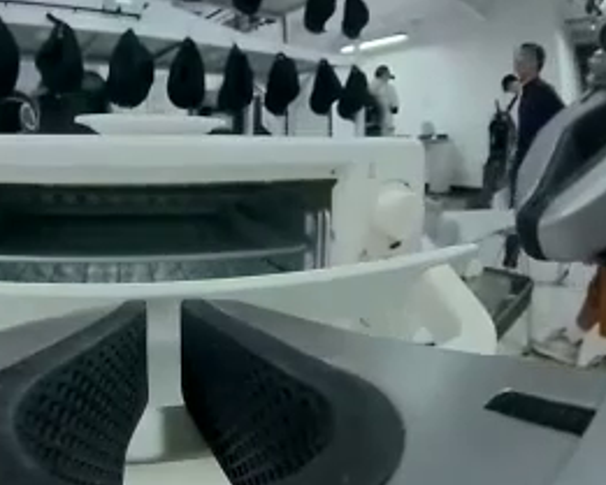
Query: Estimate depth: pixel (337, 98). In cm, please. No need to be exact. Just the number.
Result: 167
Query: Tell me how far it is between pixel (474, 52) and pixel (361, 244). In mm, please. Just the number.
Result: 5578
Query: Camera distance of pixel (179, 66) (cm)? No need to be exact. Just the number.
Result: 107
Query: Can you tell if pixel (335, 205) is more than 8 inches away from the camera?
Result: Yes.
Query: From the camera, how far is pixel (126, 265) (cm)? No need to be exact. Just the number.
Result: 23
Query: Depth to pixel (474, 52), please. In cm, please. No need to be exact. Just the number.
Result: 463
